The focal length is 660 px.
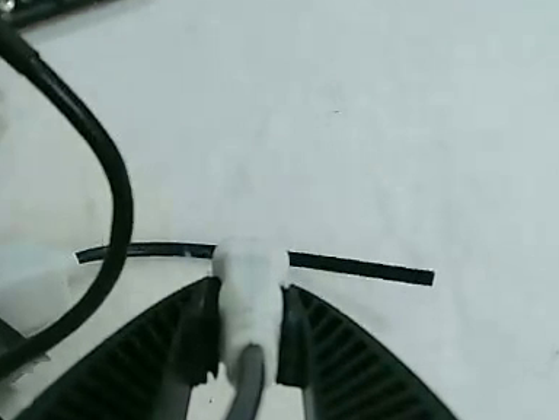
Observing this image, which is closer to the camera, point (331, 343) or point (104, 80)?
point (331, 343)

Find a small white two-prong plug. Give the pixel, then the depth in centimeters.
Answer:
[249, 273], 13.2 centimeters

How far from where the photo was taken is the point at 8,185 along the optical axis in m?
0.251

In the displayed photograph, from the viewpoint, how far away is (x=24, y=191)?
250 mm

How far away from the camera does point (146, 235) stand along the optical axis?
0.810 ft

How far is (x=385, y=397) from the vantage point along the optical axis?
0.328 feet

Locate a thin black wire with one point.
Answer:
[361, 267]

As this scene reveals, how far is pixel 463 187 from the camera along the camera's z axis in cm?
26.4

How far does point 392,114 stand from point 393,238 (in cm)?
5.4

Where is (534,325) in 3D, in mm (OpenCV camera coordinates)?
(93, 42, 244)

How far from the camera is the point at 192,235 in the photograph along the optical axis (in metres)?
0.248

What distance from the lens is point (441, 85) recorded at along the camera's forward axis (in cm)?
28.1

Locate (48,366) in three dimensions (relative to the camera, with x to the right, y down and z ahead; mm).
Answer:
(-80, 54, 227)

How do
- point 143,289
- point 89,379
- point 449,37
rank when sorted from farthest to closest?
1. point 449,37
2. point 143,289
3. point 89,379

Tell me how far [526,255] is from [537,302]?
0.018m

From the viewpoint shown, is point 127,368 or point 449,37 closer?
point 127,368

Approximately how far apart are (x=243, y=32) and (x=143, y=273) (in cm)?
11.4

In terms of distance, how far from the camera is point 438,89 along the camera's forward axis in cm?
28.0

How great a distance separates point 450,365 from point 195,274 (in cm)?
9.6
